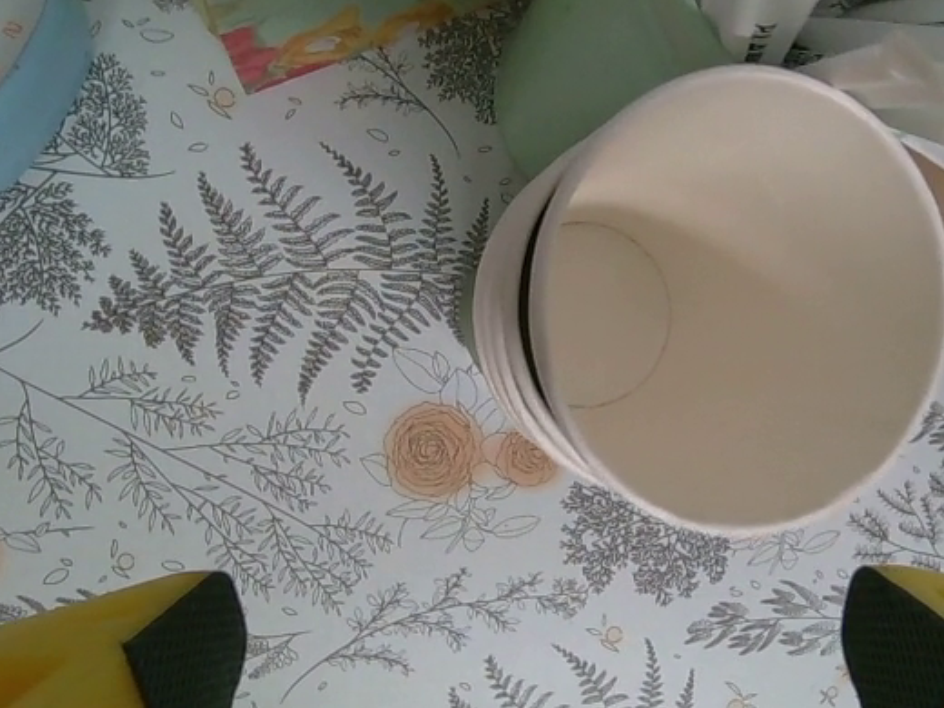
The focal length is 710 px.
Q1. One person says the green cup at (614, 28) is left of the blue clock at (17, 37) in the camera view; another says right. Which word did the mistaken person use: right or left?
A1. left

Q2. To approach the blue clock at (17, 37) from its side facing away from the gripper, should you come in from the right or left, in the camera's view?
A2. left

